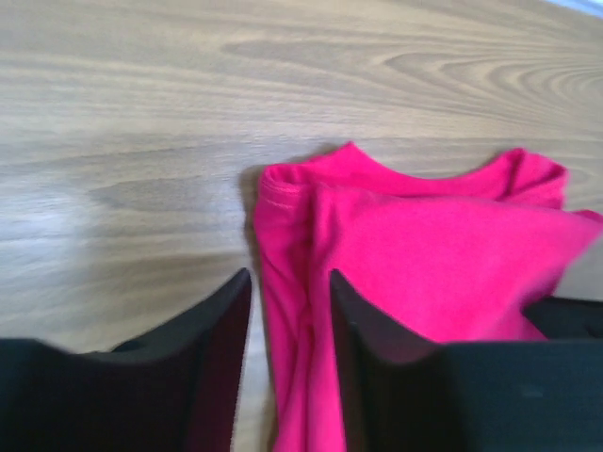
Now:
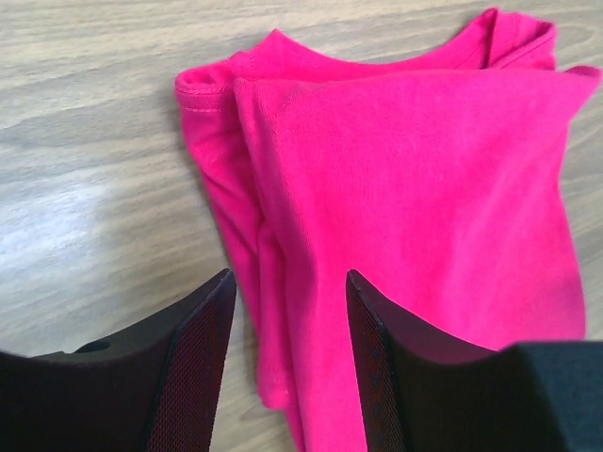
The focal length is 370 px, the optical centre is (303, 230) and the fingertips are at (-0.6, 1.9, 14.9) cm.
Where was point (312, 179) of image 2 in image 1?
[363, 278]
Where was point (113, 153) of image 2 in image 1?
[188, 224]
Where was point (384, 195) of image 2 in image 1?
[419, 300]
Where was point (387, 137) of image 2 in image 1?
[431, 250]
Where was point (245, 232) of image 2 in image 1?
[291, 315]
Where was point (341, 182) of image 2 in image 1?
[386, 284]
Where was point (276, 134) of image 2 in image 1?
[342, 236]
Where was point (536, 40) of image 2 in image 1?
[552, 180]
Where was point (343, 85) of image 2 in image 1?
[406, 202]
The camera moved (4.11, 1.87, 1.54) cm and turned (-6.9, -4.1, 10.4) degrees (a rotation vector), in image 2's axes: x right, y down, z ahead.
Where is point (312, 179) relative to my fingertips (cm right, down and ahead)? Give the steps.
Same point in image 1: (363, 278)
Lens distortion: small
Without the rotation = (363, 278) rotated by (6.9, 4.1, -10.4) degrees = (394, 220)
Parallax in x = 394 - 312 = 82 px
Pixels from centre = 394 - 303 = 91 px
Depth = (focal length * move right - pixels from centre * move ahead) / parallax = (370 * 4.11 - 91 * 1.54) / 82 = (1520.7 - 140.14) / 82 = 1380.56 / 82 = 16.8 cm
Right of the camera = (x - centre x) * depth / focal length = (312 - 303) * 16.8 / 370 = 0.4 cm
Down from the camera = (y - centre y) * depth / focal length = (179 - 230) * 16.8 / 370 = -2.3 cm
Offset = (right, down, depth) - fingertips = (0.4, -2.3, 16.8) - (-0.6, 1.9, 14.9) = (1.0, -4.2, 1.9) cm
Would closing now pinch that exact spot? no
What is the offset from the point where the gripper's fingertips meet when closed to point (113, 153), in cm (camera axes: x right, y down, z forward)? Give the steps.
Same point in image 1: (188, 224)
Lens distortion: small
Without the rotation = (188, 224) rotated by (6.9, 4.1, -10.4) degrees = (213, 198)
Parallax in x = 213 - 113 = 100 px
Pixels from centre = 213 - 303 = -90 px
Depth = (focal length * move right - pixels from centre * move ahead) / parallax = (370 * 4.11 - (-90) * 1.54) / 100 = (1520.7 - (-138.6)) / 100 = 1659.3 / 100 = 16.6 cm
Right of the camera = (x - centre x) * depth / focal length = (113 - 303) * 16.6 / 370 = -8.5 cm
Down from the camera = (y - centre y) * depth / focal length = (153 - 230) * 16.6 / 370 = -3.5 cm
Offset = (right, down, depth) - fingertips = (-8.5, -3.5, 16.6) - (-0.6, 1.9, 14.9) = (-7.9, -5.4, 1.7) cm
Would closing now pinch that exact spot? no
